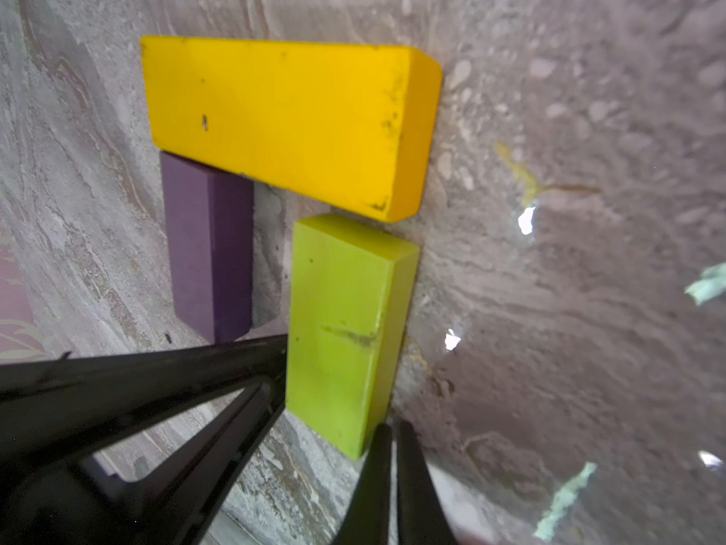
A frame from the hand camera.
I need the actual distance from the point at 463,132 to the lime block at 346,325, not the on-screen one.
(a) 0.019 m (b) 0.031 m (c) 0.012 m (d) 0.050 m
(d)
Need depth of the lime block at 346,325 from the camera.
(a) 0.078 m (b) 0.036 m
(a)
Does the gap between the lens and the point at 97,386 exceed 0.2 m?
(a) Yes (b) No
(b)
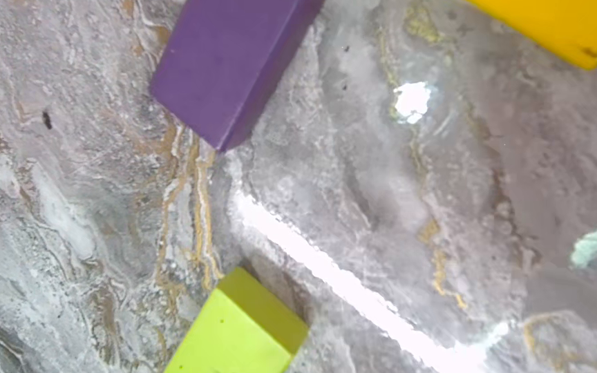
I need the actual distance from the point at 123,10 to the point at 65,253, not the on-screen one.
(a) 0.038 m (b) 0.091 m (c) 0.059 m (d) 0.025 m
(b)
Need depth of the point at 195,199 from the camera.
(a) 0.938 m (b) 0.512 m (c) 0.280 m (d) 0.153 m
(d)
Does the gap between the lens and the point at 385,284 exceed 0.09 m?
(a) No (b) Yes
(b)
